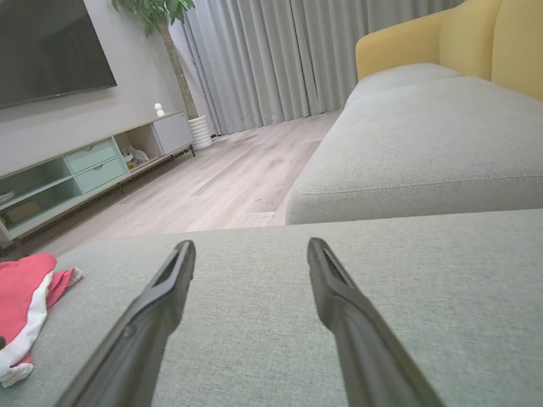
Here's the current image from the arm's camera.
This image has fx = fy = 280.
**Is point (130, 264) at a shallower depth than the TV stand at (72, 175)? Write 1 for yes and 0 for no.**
1

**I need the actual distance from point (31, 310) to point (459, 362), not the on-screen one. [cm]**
About 39.6 centimetres.

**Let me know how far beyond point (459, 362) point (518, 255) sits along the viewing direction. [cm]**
6.9 centimetres behind.

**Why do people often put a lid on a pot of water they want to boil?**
To trap heat so it boils faster

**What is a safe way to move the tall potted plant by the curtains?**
Hold the pot, not the trunk

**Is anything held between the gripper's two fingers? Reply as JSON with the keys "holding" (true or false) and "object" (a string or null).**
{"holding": false, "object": null}

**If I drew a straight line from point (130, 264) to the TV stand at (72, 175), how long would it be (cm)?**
They're about 189.9 centimetres apart.

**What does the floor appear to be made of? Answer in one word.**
Wood

